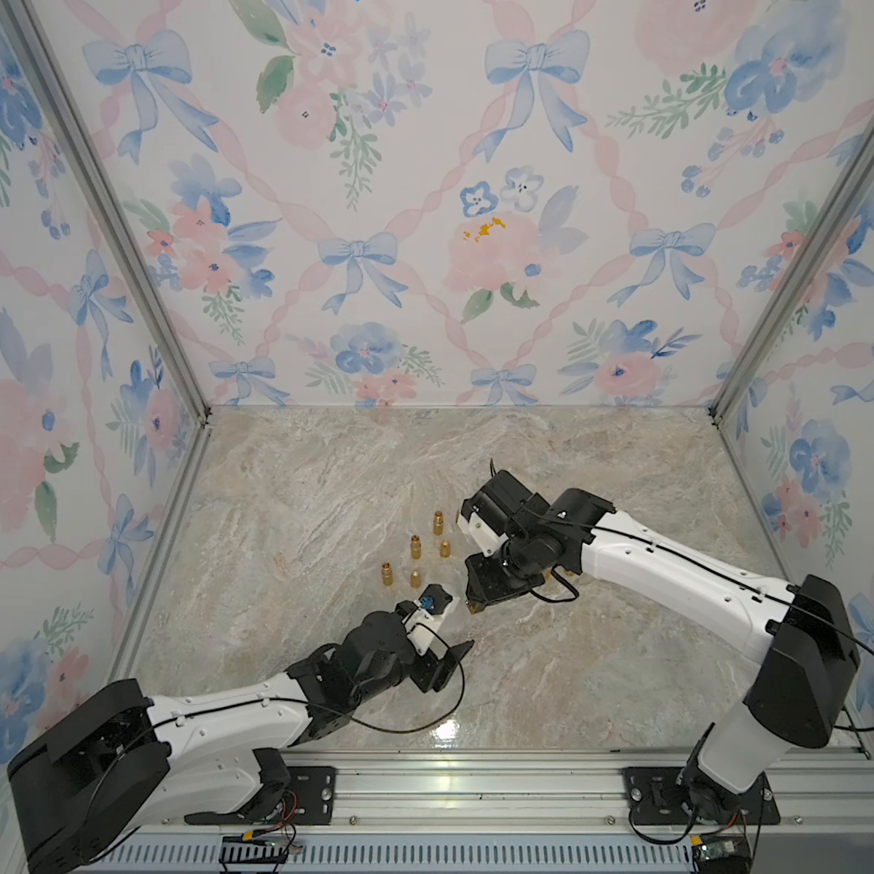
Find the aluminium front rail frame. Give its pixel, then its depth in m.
(611, 814), 0.741 m
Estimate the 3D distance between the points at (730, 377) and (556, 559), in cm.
86.6
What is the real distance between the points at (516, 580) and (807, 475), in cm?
66.7
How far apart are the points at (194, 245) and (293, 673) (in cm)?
76.3
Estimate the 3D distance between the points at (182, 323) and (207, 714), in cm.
83.6
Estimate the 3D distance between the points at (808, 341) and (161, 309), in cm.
120.9
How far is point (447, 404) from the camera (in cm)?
126.4
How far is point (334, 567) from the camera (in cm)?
98.6
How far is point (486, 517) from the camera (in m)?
0.66
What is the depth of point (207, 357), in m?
1.16
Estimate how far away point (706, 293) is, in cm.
104.5
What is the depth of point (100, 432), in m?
0.90
